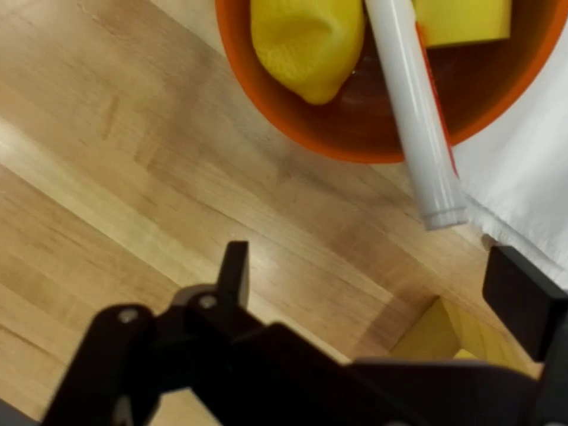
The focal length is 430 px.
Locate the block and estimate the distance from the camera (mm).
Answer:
(447, 333), 227 mm

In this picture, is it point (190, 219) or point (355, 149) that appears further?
point (190, 219)

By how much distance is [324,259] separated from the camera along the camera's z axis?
255 millimetres

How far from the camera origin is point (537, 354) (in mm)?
129

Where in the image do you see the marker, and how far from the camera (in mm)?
(417, 112), 153 mm

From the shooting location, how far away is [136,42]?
0.750 feet

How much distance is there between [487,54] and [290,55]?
82 mm

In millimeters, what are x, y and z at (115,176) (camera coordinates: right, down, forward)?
(-98, -22, 256)

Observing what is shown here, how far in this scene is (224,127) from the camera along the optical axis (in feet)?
0.777

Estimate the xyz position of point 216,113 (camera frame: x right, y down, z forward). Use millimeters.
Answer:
(-37, -54, 235)

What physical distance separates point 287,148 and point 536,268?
138 mm

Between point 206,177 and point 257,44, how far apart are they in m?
0.095

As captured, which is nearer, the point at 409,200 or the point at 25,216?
the point at 409,200

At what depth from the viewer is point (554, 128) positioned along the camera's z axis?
0.209 m

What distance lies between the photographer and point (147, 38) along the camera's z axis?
0.227 m

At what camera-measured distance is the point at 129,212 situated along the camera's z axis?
26.2 centimetres

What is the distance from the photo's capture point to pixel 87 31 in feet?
0.755

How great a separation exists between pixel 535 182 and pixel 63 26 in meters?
0.257

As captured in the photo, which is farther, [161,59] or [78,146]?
[78,146]

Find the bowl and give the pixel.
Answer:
[352, 155]
